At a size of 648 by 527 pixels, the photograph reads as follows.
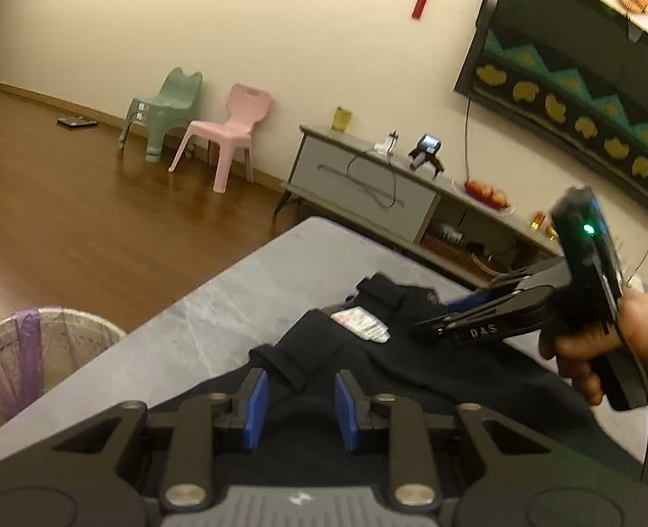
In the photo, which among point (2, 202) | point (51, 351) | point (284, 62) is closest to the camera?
point (51, 351)

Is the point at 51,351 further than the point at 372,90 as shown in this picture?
No

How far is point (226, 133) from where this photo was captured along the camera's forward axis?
1.789 m

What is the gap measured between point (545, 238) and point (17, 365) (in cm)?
178.7

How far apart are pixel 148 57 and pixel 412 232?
6.385ft

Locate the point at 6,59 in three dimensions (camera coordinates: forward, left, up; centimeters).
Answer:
(250.6, 309.9, 215.5)

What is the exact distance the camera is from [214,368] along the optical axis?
0.269m

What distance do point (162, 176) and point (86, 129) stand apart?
0.932 m

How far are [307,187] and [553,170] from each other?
1111 mm

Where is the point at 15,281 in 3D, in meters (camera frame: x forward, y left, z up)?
(0.844, 0.862, -0.032)

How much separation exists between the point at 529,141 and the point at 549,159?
0.399 feet

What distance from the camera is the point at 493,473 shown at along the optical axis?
61 mm

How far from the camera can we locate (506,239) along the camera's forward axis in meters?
1.558

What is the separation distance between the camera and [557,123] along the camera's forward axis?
1.357 m

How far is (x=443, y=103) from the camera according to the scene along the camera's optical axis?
160.1 cm

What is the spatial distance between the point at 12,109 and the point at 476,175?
327.1 cm

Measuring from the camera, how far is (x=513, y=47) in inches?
51.85

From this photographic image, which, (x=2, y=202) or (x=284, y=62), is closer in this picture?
(x=2, y=202)

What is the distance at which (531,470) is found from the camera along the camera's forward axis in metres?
0.060

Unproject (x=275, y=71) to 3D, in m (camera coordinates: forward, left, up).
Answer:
(1.835, 0.236, 0.995)

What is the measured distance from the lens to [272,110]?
1914 mm

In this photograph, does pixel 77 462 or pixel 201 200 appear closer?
pixel 77 462

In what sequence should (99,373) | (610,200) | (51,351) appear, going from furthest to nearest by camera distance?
(610,200), (51,351), (99,373)
